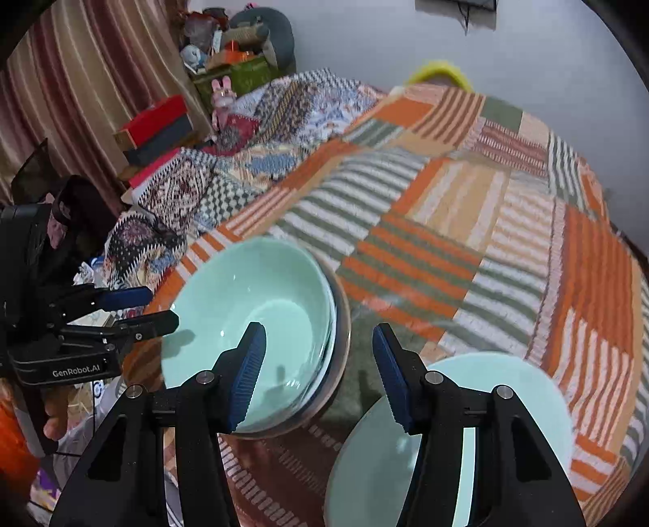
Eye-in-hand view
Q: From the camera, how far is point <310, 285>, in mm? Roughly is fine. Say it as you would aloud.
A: One hundred seventy-four millimetres.
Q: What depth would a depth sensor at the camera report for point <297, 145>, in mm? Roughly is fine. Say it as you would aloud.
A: Six hundred forty-nine millimetres.
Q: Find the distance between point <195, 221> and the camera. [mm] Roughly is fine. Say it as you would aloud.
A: Five hundred thirty-four millimetres.
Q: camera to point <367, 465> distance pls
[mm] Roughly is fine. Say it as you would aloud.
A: One hundred sixteen millimetres.
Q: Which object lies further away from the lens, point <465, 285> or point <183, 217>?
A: Point <183, 217>.
